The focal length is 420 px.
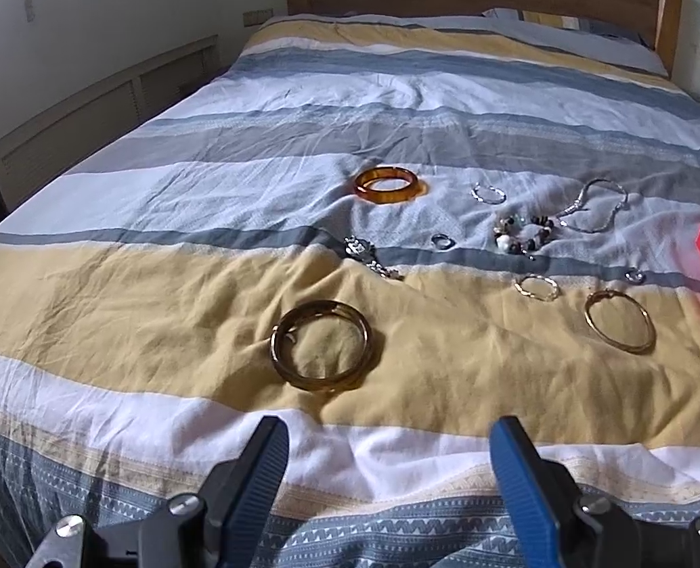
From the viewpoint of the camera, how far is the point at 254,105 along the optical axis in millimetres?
825

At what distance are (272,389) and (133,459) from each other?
0.112 meters

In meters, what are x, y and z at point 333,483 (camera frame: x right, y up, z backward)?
(-0.011, -0.115, -0.221)

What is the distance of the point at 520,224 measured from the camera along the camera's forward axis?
0.403 m

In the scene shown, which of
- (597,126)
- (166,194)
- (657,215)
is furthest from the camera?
(597,126)

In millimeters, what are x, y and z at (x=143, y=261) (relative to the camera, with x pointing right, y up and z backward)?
(-218, 27, -399)

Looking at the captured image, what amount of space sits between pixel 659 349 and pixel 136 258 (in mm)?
506

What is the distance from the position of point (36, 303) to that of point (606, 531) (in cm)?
49.8

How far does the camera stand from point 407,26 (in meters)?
1.357

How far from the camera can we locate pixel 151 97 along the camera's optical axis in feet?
5.167

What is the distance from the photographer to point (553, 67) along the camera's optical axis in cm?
108.7

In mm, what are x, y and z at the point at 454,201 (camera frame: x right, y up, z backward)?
(113, 91, -439)

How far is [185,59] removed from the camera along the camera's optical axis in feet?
5.667

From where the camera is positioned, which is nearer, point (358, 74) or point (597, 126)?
point (597, 126)

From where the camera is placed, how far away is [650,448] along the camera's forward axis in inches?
8.34

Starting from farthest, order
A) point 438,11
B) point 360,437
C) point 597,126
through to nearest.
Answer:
1. point 438,11
2. point 597,126
3. point 360,437

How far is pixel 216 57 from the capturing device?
195.4cm

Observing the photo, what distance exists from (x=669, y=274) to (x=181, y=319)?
467 millimetres

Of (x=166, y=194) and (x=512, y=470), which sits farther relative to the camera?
(x=166, y=194)

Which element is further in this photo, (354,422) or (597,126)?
(597,126)

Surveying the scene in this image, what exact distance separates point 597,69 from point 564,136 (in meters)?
0.887

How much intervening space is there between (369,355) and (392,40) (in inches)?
54.09

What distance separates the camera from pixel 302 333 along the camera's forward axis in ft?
1.013
